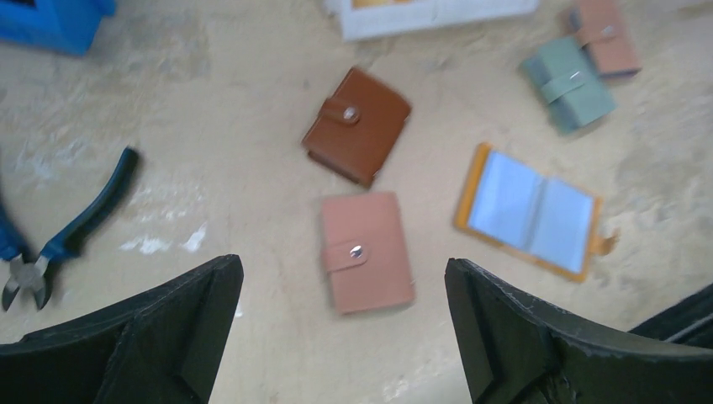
Operator: In a copy of this image mirrored top-to-bottom, is the pale teal wallet at (560, 71) to the left or right of the brown wallet at (352, 135)?
(1) left
(2) right
Robot: 2
Operator: In image coordinates where y increases downward, which object has the smaller y value: the brown wallet at (352, 135) or the pale teal wallet at (560, 71)?
(1) the pale teal wallet
(2) the brown wallet
Robot: 1
Operator: If a box is put right beside the brown wallet at (352, 135) on its left-hand side in the picture, is it horizontally closer to the pale teal wallet at (560, 71) than the brown wallet at (352, 135) is?
(1) yes
(2) no
Robot: 2
